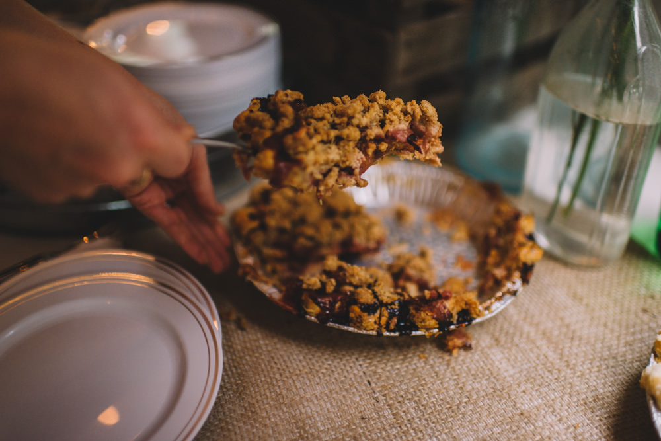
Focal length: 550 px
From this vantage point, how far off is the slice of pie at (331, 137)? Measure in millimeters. 319 mm.
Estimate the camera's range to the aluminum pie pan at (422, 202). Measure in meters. 0.484 m.
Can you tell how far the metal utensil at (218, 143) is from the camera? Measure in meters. 0.319 m.
